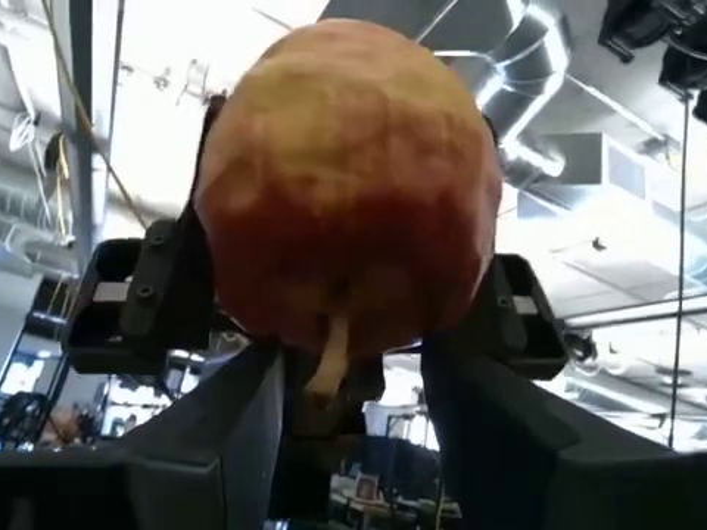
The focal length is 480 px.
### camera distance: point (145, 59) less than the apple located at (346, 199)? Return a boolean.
False

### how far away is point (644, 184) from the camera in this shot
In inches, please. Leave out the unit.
98.9

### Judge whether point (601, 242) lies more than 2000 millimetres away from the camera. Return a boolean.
True

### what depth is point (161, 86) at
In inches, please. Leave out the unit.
109.8

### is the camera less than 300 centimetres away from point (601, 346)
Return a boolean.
False

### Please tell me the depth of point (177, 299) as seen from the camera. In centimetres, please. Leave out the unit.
16.9

